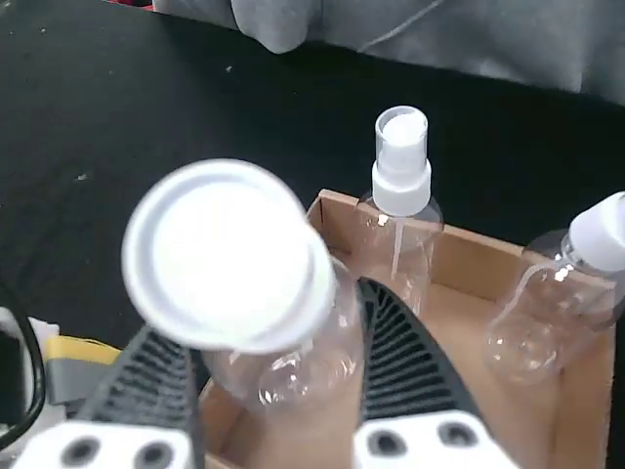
Q: Find the distance between pixel (540, 86) and pixel (55, 300). Report lengths in cm.
A: About 38.7 centimetres.
Q: Relative to the camera, is pixel (479, 326) farther off than pixel (76, 391)? (Y/N)
A: Y.
Q: Distance of pixel (574, 60) relative to pixel (392, 278), in cm?
A: approx 24.6 centimetres
Q: please estimate depth for pixel (392, 278)
Report lengths in cm.
A: About 22.0 centimetres from the camera.
Q: depth from camera for pixel (574, 60)
Report lengths in cm.
A: Approximately 33.3 centimetres.
Q: What's the as-the-crow-flies distance from pixel (76, 391) to pixel (479, 326), in cm?
A: I'd say 20.1 centimetres.
Q: Is it more than 10 centimetres from the camera to pixel (55, 300)? (Y/N)
A: Y.
Q: How far does the camera sit from pixel (540, 86), in cm?
A: Around 35.0 centimetres.
